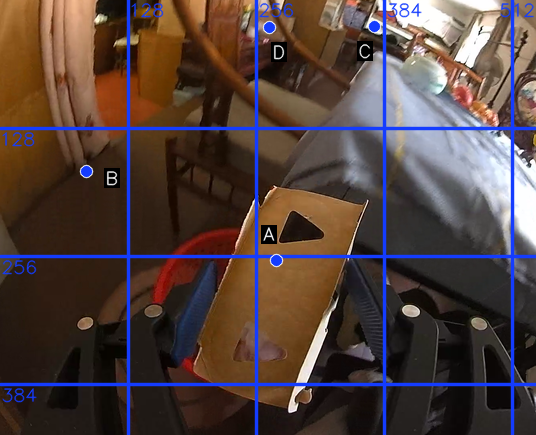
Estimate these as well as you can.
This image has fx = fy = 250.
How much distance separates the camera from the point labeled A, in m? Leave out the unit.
0.12
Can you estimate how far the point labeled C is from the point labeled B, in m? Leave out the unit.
5.36
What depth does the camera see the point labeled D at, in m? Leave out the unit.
1.81
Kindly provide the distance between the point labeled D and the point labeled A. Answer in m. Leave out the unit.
2.46
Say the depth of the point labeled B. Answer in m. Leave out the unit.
1.07
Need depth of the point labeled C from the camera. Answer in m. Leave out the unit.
3.55
